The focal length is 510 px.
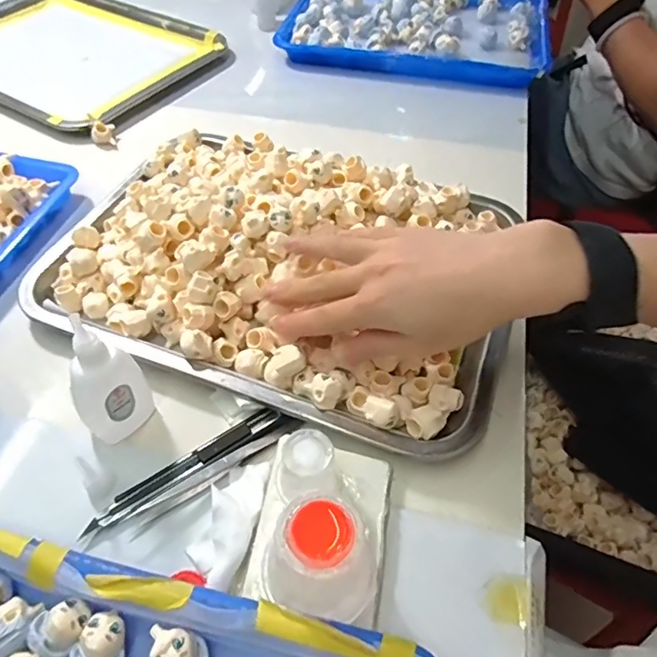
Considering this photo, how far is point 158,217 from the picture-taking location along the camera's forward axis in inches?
15.07

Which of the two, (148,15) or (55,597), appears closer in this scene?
(55,597)

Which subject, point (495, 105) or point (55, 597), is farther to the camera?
point (495, 105)

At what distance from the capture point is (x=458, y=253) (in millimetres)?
272

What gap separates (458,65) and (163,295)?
1.501 feet

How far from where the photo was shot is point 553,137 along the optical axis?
0.846 metres

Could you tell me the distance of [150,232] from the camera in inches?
14.54

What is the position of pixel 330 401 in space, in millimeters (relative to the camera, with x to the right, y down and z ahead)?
(1, 46, 320)

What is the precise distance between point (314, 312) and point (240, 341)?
76 millimetres

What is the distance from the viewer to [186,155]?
1.553 ft

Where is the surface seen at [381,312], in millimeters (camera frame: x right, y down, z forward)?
(29, -9, 285)

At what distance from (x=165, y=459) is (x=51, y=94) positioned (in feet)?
1.703

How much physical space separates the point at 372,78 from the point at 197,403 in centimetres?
48.1

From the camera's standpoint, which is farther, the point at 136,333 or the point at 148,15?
the point at 148,15

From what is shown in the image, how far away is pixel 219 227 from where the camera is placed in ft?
1.218

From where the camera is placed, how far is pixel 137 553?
0.919 feet

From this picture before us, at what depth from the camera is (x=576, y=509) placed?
50.4 centimetres

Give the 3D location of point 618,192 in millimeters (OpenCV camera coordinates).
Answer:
(476, -224, 864)

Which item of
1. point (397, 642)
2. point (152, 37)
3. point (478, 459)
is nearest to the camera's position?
point (397, 642)

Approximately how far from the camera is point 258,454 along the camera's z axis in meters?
0.318

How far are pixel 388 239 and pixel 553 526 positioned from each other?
0.326 metres

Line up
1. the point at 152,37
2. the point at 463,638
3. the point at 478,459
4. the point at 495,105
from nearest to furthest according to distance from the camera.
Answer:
the point at 463,638 → the point at 478,459 → the point at 495,105 → the point at 152,37

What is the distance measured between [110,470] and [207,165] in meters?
0.277
